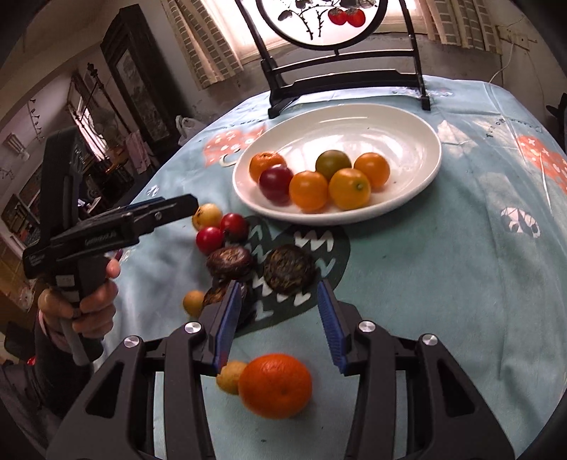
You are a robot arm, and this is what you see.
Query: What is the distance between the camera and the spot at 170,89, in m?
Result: 1.235m
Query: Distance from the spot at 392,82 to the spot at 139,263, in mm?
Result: 580mm
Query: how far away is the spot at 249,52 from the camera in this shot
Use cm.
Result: 93.2cm
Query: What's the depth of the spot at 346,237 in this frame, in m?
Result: 0.185m
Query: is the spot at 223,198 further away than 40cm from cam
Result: No
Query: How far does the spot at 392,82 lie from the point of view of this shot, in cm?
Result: 33.1cm
